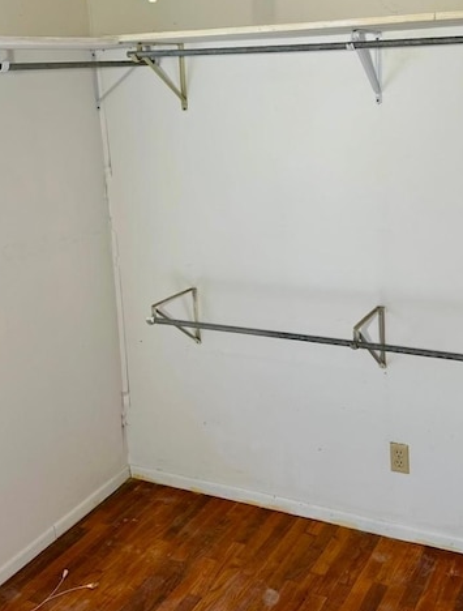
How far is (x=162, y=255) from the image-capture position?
3.21 metres

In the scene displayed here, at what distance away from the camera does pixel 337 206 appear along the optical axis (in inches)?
109

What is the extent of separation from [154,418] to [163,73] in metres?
1.49

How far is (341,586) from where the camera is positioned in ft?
9.13

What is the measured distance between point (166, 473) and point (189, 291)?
34.0 inches

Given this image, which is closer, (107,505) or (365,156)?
(365,156)

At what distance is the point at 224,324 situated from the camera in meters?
3.15

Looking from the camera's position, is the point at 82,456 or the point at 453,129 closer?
the point at 453,129

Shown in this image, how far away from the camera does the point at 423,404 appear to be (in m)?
2.82

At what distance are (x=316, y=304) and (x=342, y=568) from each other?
3.12 ft

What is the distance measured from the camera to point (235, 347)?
10.4ft

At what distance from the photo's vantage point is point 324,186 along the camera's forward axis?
2.76 metres

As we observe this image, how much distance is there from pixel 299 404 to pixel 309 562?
1.87 feet

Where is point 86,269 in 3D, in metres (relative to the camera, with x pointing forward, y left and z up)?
(3.21, 0.60, 0.15)

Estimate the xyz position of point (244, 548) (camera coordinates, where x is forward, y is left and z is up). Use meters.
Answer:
(3.03, -0.05, -0.91)

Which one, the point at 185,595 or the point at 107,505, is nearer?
the point at 185,595

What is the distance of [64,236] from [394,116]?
4.50 feet

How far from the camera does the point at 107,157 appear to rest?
3.19m

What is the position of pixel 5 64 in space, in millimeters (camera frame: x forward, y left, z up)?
(2385, 710, 758)

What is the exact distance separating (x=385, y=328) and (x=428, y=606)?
930 mm

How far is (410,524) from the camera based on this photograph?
299cm
